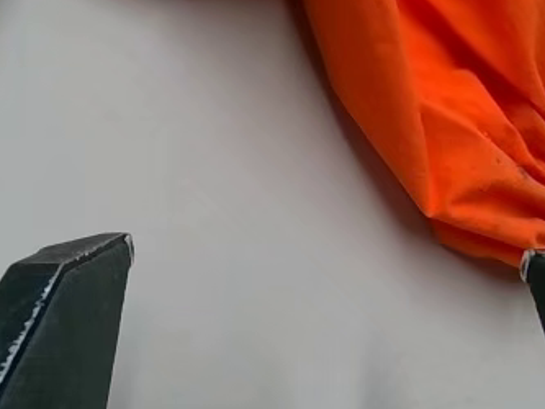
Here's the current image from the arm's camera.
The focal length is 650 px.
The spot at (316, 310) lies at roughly 7.2 inches from the camera.
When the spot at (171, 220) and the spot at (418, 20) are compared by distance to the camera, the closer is the spot at (171, 220).
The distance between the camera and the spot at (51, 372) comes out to 2.7 inches.
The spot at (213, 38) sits 8.7 inches from the camera.
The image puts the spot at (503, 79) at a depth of 8.8 inches.
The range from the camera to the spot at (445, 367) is 7.4 inches.
